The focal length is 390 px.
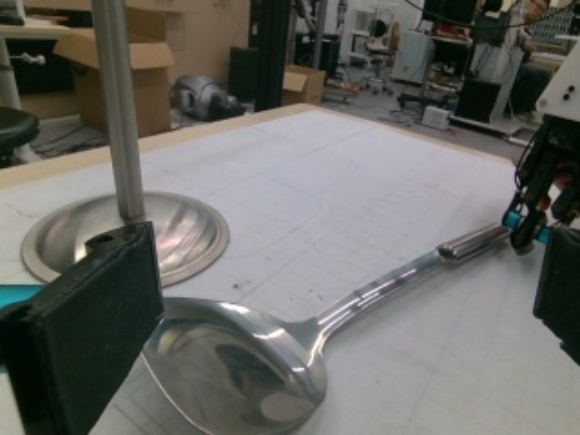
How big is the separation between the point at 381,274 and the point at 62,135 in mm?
2387

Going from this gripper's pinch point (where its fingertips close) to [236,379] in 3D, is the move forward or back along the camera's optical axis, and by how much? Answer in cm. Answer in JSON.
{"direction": "forward", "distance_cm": 7.0}

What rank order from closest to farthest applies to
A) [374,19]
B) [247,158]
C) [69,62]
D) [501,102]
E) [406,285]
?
[406,285], [247,158], [69,62], [501,102], [374,19]

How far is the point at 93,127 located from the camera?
2372 millimetres

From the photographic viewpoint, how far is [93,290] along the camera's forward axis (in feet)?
0.22

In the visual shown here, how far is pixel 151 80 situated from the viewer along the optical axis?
2136 mm

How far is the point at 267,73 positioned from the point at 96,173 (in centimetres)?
118.8

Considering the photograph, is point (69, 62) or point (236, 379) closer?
point (236, 379)

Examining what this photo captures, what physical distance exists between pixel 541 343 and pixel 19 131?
4.040ft

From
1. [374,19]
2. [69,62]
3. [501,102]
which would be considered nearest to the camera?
[69,62]

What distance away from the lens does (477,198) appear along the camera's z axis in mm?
461

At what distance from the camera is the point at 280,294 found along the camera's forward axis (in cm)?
27.4

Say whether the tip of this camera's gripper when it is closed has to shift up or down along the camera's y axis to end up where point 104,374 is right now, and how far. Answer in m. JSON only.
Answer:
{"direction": "down", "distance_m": 0.019}

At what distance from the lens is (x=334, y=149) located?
0.56 meters

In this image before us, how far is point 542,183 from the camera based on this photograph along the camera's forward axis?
0.33 m

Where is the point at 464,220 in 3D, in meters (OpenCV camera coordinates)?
(0.184, 0.003, 0.406)

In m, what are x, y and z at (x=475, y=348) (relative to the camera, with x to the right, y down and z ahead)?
(0.119, 0.084, 0.246)

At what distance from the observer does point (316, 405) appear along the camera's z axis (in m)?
0.19

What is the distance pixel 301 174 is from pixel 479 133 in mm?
3277

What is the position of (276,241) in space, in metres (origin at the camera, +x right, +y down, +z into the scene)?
(-0.011, 0.021, 0.332)

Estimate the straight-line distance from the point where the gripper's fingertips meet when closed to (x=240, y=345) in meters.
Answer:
0.10

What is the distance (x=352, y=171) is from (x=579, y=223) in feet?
0.88

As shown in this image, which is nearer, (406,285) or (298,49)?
(406,285)

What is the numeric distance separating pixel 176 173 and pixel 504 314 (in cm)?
34.0

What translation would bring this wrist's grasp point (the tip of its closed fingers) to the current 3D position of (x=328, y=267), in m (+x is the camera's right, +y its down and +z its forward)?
(0.016, 0.031, 0.194)

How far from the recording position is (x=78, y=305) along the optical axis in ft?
0.20
